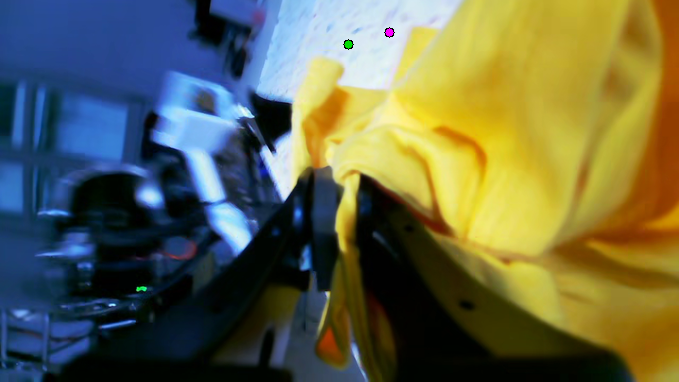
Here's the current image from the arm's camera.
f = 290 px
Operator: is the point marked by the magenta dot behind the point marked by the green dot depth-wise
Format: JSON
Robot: {"value": false}
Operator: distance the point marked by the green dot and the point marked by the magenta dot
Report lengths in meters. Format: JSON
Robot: {"value_m": 0.080}
